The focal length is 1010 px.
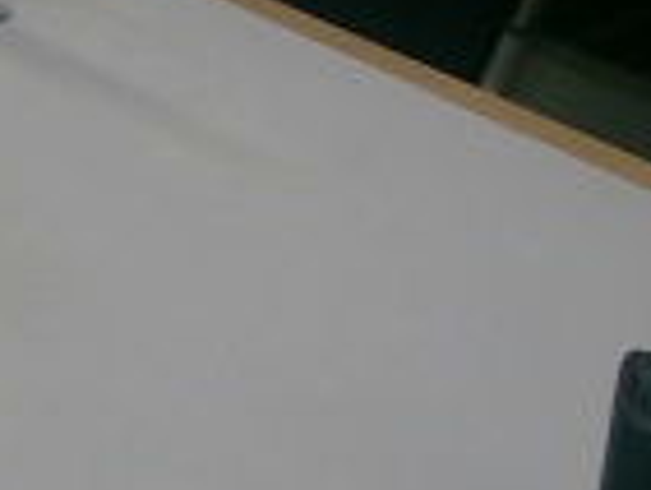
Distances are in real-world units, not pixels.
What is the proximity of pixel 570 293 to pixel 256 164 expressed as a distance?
0.109 metres

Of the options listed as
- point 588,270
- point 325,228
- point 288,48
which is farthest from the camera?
point 288,48

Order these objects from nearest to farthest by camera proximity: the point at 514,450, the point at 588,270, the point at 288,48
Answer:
the point at 514,450 → the point at 588,270 → the point at 288,48

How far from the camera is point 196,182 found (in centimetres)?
32.3

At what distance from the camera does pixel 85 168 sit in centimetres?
30.6

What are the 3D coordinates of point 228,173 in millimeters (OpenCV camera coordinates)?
(-32, -23, 335)

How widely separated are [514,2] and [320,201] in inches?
57.61

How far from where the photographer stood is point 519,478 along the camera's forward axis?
9.75 inches

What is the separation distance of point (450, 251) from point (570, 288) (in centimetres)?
4.0

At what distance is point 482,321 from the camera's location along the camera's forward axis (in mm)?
307

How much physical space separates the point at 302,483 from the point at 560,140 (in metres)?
0.344

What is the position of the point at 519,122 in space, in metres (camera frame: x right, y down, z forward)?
(0.092, -0.059, 0.531)

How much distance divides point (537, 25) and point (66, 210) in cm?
155.7

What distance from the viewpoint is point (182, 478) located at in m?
0.207

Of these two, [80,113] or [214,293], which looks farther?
[80,113]

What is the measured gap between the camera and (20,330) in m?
0.229

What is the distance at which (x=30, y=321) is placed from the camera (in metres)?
0.233

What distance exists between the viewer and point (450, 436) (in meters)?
0.252

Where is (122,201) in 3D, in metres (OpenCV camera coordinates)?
(-0.060, -0.013, 0.296)

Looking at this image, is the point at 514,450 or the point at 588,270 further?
the point at 588,270

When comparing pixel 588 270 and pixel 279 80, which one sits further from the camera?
pixel 279 80

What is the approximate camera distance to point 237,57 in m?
0.429

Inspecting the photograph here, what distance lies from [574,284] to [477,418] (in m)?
0.099
